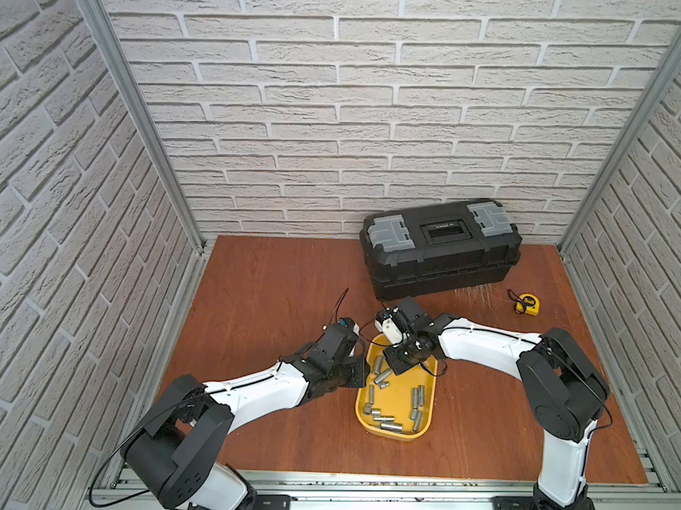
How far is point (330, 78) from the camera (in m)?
0.873
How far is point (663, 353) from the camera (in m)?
0.862
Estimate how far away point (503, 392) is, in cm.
92.3
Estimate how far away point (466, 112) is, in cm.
93.8
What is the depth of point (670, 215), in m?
0.841
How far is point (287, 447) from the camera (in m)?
0.842
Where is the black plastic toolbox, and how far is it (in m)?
(417, 253), 0.974 m
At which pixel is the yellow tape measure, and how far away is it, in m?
(527, 303), 1.060 m
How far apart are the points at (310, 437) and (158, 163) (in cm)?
79.6
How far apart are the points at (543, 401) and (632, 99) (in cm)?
81.5
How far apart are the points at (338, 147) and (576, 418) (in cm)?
81.7
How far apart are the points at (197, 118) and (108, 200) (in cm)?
29.5
